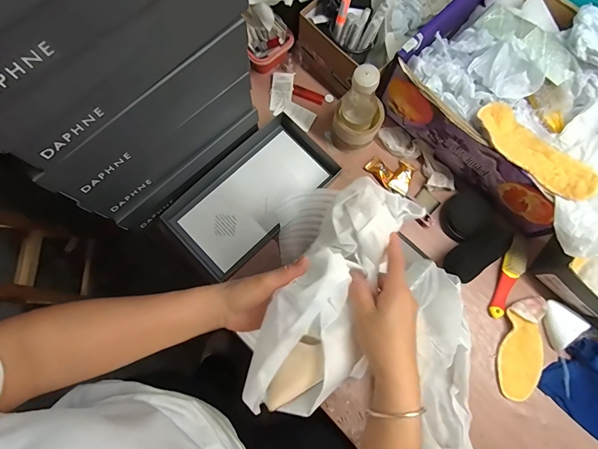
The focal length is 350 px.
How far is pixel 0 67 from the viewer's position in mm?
251

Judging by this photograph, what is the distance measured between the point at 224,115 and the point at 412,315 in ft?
1.353

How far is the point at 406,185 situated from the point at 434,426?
412 mm

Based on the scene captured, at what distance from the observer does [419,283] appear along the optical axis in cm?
55.1

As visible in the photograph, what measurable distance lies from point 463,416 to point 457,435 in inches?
1.45

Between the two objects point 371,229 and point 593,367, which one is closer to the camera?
point 371,229

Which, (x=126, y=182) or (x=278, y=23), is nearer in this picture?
(x=126, y=182)

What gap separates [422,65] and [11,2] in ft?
1.785

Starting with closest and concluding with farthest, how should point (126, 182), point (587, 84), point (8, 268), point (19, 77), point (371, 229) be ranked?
point (19, 77) < point (371, 229) < point (126, 182) < point (587, 84) < point (8, 268)

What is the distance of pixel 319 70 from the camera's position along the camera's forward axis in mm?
703

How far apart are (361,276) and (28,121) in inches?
13.83

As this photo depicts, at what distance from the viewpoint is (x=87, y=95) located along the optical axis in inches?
13.15

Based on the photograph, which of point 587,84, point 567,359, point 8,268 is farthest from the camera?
point 8,268

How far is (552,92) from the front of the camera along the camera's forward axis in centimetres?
56.5

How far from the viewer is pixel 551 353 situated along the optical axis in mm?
629

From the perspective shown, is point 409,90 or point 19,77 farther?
point 409,90

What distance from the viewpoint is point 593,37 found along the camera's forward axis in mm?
546

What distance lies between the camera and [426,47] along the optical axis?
0.612 m

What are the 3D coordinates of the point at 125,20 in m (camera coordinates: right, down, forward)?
(-0.148, -0.174, 0.301)

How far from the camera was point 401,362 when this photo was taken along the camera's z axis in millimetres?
325

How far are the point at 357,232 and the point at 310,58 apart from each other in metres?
0.472

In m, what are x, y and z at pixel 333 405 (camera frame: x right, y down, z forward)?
(0.059, 0.307, 0.597)

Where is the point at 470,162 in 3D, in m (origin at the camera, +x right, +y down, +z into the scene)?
(0.307, -0.110, 0.628)
